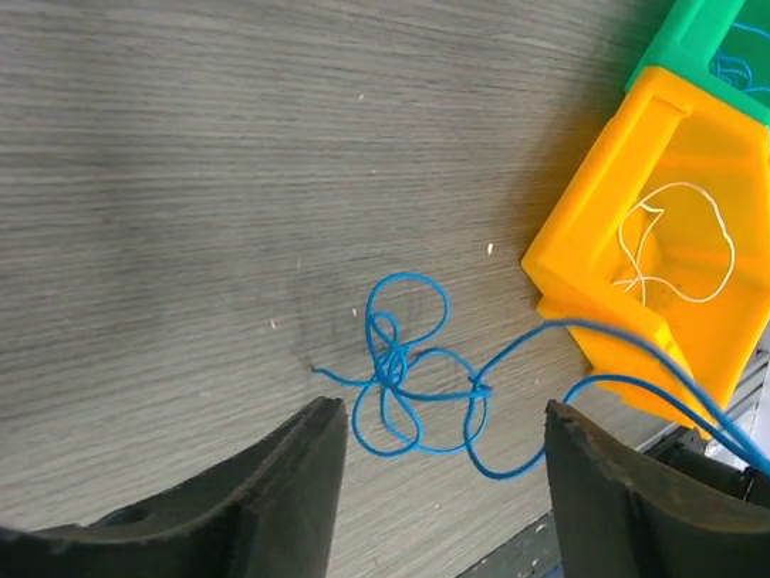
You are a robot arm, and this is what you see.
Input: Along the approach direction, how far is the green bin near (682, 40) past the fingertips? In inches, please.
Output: 8.1 inches
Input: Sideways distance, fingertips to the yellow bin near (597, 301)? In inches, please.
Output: right: 2.6 inches
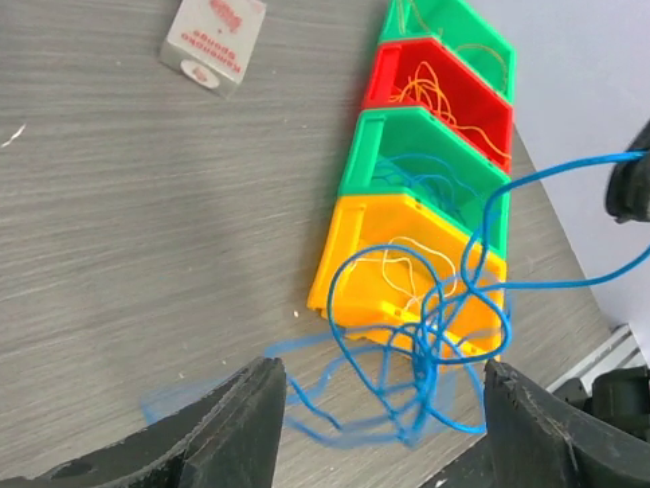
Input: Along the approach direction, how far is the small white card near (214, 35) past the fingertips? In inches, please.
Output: 15.9 inches
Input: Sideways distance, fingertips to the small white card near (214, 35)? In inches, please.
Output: left: 6.1 inches
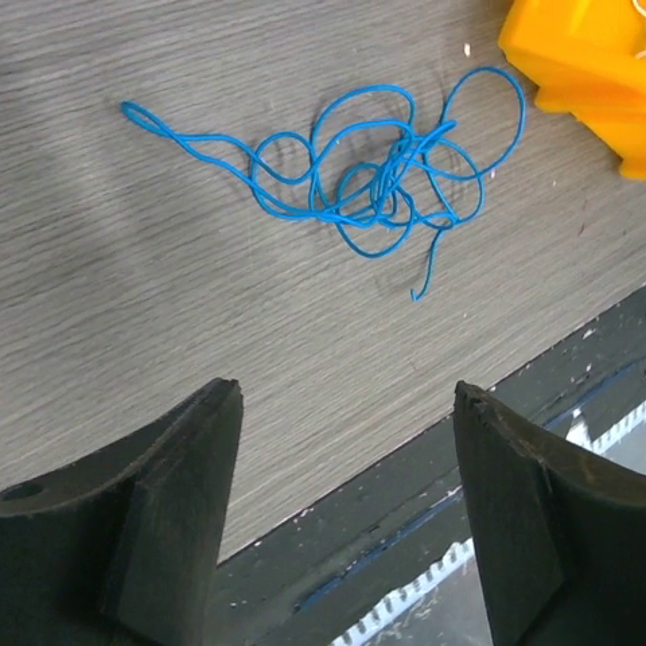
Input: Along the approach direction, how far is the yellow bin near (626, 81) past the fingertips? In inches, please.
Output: 4.9 inches
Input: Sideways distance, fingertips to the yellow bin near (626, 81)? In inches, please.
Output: right: 4.4 inches
